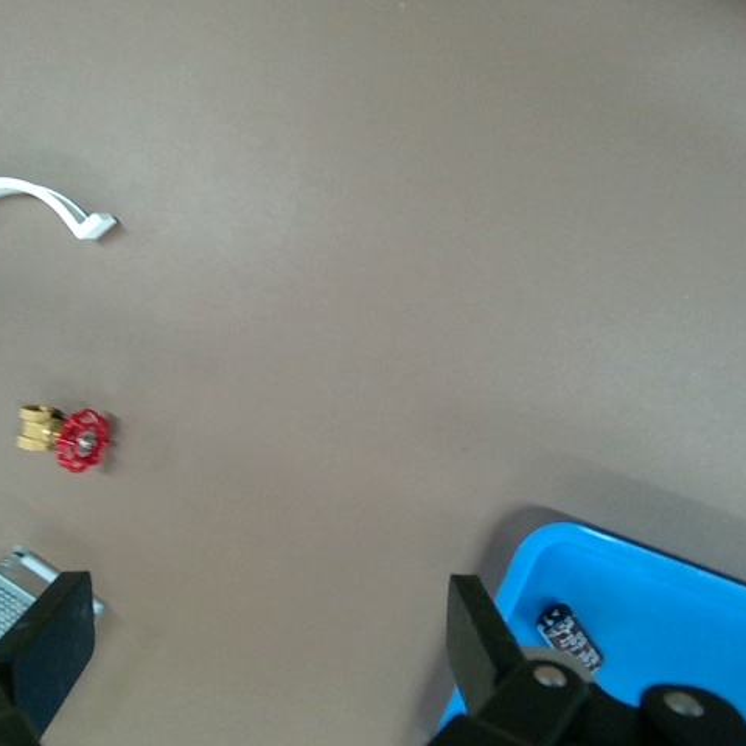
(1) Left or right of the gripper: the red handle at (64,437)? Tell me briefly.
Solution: Left.
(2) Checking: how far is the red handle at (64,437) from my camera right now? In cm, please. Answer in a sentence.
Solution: That's 46.4 cm.
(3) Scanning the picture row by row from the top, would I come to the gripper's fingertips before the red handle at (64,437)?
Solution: No.
